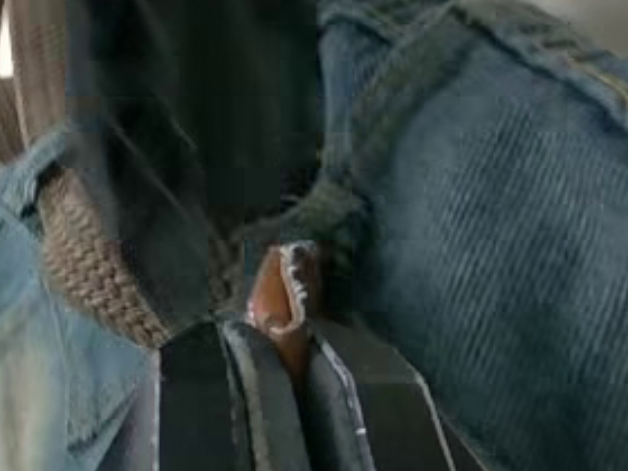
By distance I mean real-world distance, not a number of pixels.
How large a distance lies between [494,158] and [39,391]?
208mm

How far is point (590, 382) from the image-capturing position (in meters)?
0.116

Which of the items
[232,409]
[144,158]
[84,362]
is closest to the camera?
[232,409]

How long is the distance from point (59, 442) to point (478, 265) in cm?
18.6

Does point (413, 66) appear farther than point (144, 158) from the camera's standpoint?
Yes

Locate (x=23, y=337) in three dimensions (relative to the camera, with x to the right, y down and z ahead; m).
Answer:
(-0.107, 0.037, 0.314)

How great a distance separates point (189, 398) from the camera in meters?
0.071

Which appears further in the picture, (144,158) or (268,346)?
(144,158)

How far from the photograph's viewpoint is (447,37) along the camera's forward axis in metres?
0.151

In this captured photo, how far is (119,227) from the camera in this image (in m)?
0.126

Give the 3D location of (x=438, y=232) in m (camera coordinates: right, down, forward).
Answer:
(0.018, 0.000, 0.135)

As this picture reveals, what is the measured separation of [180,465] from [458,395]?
0.069m

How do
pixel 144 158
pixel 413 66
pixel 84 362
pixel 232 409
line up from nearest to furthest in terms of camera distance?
pixel 232 409, pixel 144 158, pixel 413 66, pixel 84 362

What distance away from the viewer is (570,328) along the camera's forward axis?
11.9cm

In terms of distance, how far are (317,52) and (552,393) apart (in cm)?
7.4

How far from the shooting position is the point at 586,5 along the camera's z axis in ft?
0.556

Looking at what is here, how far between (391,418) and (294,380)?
18 millimetres

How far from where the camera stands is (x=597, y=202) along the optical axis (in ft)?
0.403

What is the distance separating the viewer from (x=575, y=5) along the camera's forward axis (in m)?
0.171

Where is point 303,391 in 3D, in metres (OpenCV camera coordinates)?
(-0.001, 0.015, 0.082)

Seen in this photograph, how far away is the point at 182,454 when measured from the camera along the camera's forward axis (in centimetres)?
6.5

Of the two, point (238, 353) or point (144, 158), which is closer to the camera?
point (238, 353)

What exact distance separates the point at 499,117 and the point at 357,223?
2.6 cm
